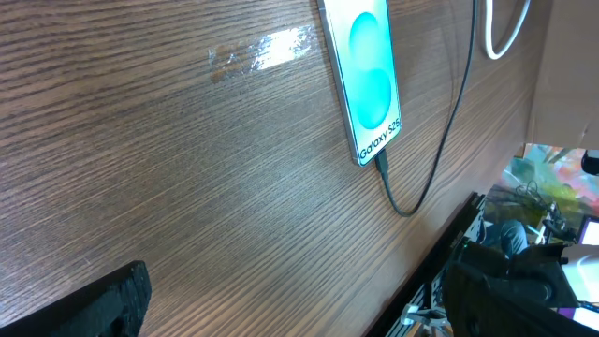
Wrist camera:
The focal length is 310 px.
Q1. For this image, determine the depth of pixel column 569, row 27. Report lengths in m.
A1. 0.648 m.

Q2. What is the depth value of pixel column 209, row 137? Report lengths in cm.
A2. 16.8 cm.

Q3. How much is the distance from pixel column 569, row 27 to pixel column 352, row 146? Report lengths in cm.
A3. 72.1 cm.

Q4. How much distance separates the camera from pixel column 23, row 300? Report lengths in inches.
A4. 5.0 in.

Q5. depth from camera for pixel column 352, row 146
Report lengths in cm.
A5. 25.9 cm.

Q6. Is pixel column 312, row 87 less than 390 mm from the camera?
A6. Yep.

